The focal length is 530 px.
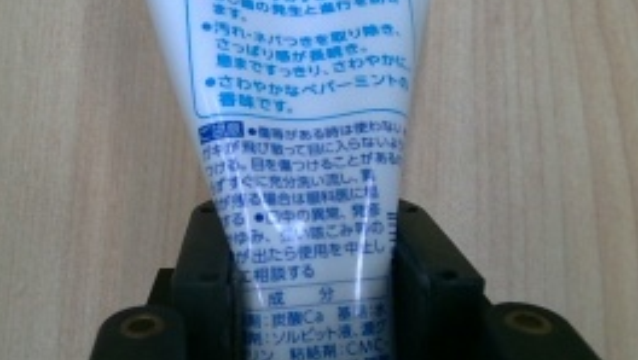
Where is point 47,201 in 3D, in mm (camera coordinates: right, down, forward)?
(-61, 5, 111)

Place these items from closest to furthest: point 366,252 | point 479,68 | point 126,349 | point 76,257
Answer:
point 126,349
point 366,252
point 76,257
point 479,68

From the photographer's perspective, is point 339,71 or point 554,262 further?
point 554,262

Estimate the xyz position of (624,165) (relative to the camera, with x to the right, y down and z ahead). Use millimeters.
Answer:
(74, -3, 136)

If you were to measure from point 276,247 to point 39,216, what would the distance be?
64mm

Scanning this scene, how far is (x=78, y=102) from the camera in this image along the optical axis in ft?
0.377

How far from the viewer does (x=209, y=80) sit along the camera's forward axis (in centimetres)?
8.0

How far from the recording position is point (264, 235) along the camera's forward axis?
0.261 ft

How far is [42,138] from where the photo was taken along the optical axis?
0.369ft

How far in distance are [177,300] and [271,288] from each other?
15 mm

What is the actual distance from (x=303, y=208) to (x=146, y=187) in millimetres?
51

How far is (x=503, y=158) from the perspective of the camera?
131mm

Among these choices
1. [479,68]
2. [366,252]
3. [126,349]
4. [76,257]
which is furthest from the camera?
[479,68]

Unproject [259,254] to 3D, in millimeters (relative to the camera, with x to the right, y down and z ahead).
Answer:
(-9, 11, 79)

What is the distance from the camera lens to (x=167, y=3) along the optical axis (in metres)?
0.080

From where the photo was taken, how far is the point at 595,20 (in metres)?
0.139

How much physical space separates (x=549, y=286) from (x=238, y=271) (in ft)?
0.275

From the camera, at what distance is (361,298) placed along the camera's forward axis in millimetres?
81

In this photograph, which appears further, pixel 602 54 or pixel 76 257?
pixel 602 54

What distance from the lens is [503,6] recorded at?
5.31 inches

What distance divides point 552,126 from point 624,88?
0.022 meters

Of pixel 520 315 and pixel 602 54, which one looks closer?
pixel 520 315

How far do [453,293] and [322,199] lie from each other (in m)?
0.023
